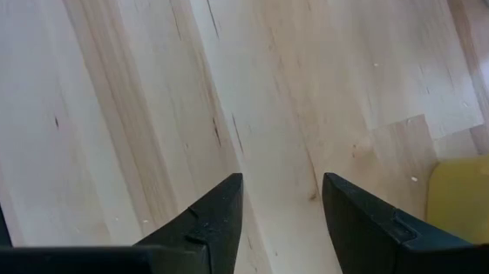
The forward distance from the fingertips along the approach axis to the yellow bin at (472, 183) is 3.5cm.
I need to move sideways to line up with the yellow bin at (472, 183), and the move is 10.0cm right.
